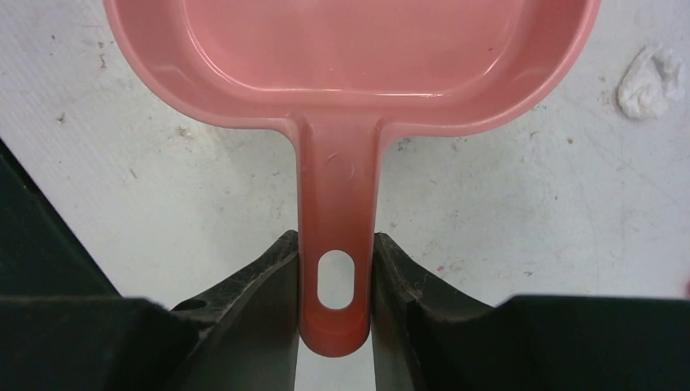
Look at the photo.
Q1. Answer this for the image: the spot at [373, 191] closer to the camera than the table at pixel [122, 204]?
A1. yes

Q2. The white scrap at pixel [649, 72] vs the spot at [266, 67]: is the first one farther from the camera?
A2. yes

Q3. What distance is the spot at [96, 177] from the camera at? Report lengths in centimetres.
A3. 22.3

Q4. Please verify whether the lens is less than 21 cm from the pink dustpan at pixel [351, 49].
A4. yes

